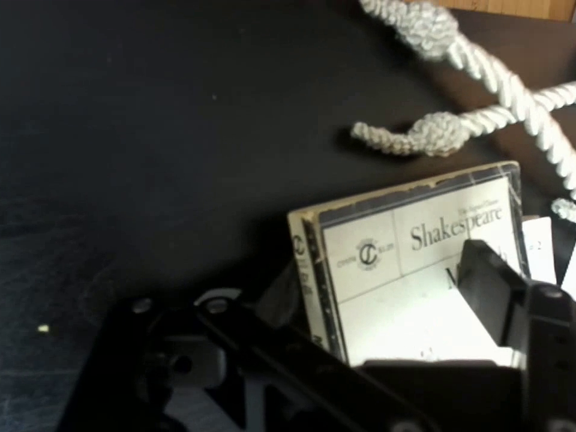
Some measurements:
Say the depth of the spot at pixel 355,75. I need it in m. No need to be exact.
0.18
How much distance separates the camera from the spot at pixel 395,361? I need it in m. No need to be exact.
0.10
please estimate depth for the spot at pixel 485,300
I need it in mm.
151
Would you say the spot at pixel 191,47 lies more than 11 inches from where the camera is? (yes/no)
No.
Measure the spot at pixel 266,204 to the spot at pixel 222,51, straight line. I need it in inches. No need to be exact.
2
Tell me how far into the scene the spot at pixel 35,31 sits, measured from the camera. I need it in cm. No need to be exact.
12
